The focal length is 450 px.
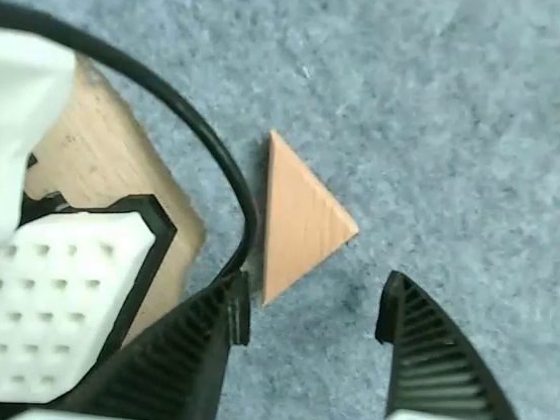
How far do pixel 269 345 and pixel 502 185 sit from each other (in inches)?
3.11

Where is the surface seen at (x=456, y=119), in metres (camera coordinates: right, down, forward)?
(0.046, -0.023, 0.118)

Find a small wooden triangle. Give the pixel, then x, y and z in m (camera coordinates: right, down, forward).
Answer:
(298, 219), at (0.005, 0.002, 0.117)

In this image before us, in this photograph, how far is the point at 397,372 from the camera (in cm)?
8.8

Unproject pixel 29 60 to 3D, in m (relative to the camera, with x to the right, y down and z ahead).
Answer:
(-0.047, -0.028, 0.084)

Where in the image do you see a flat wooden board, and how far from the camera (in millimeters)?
[107,169], 130 millimeters

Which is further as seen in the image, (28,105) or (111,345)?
(111,345)

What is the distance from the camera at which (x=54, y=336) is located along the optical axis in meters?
0.120

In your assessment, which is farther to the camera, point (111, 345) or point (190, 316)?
point (111, 345)

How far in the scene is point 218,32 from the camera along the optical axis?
0.117m

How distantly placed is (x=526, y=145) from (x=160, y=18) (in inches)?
3.94

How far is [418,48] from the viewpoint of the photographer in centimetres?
11.4

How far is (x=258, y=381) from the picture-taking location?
0.456 feet

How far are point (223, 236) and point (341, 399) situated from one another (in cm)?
6.1

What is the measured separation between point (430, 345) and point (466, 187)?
0.155 ft

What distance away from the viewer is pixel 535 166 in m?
0.119

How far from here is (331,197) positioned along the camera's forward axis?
120 millimetres

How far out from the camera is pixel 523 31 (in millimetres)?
112
